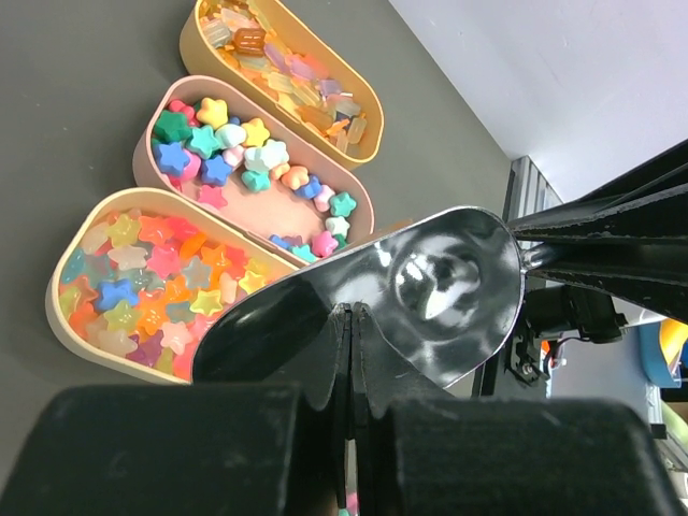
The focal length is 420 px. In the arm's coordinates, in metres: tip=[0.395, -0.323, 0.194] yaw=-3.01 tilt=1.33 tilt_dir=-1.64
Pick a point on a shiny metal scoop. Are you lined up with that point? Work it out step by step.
Shiny metal scoop: pixel (438, 282)
Going straight down, the gripper lands at: (196, 363)
Offset right in the image ~ 0.025 m
Offset up in the image ~ 0.012 m
Image right, in the arm's axes = (cos(yaw), sin(yaw)) = (cos(-3.01), sin(-3.01)) = (-0.991, -0.131)
Image up, in the arm's axes = (-sin(yaw), cos(yaw)) = (0.131, -0.991)
Move = offset right * image right + offset up * image up = 0.025 * (-0.991, -0.131) + 0.012 * (0.131, -0.991) = (-0.023, -0.015) m
Target = tip + move = (0.395, -0.323) + (-0.023, -0.015) = (0.372, -0.338) m
Length of the move = sqrt((-0.023)**2 + (-0.015)**2) = 0.027 m
Lined up (within 0.02 m)? 0.027 >= 0.02, so no
